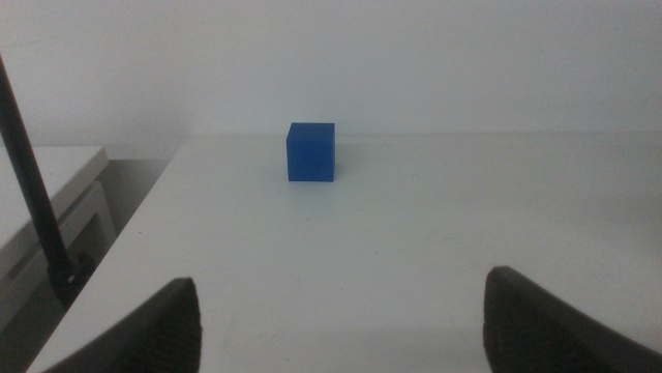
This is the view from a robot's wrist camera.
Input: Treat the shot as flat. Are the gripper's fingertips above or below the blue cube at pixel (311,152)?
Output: Below.
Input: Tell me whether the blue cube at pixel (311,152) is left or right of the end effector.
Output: Left.
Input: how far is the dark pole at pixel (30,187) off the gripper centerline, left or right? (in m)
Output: Left: 0.268 m.
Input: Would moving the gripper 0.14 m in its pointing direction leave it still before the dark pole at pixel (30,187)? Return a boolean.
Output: True
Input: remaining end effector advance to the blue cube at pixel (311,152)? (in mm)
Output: 391 mm.
